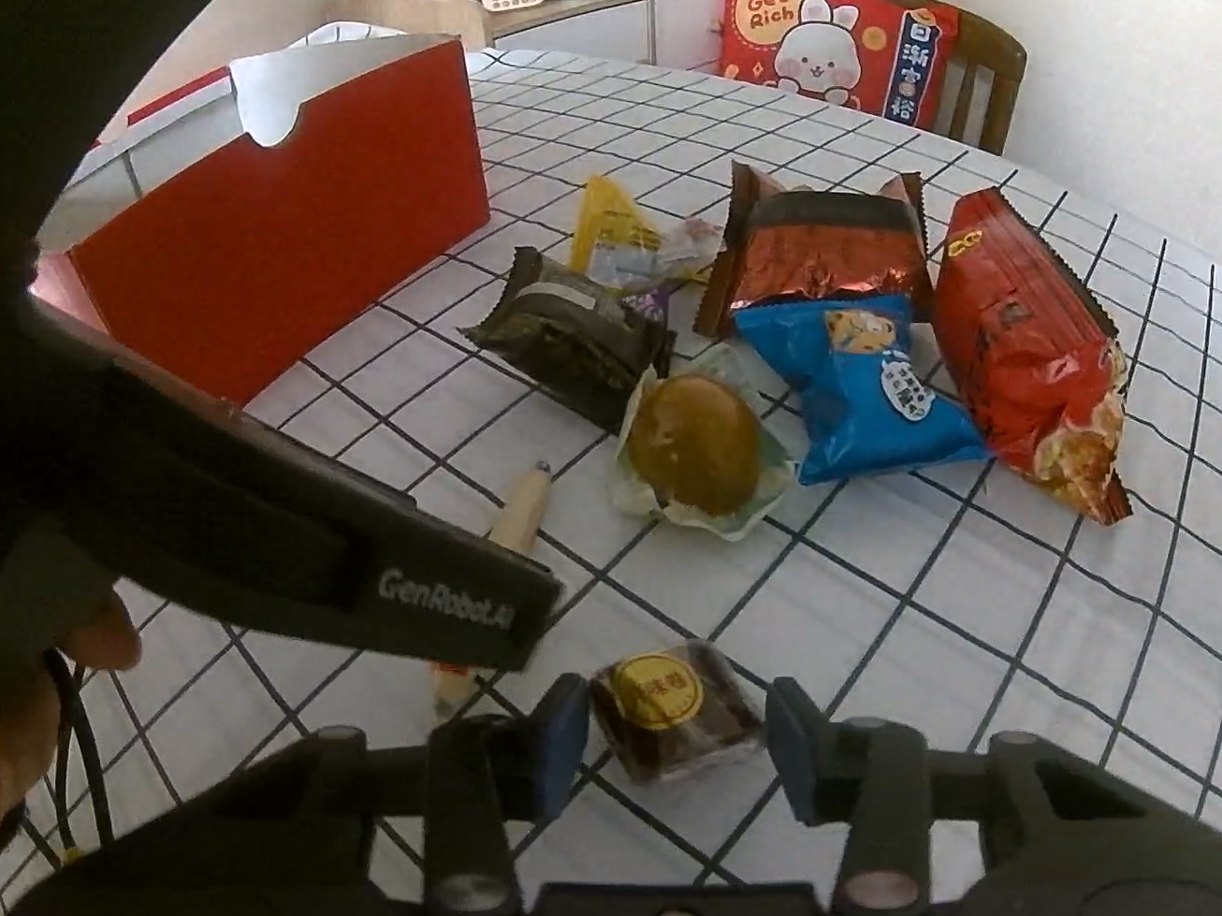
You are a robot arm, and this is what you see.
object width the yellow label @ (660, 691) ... 1.7 cm
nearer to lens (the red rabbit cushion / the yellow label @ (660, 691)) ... the yellow label
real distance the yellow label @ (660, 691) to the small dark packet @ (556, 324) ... 12.9 cm
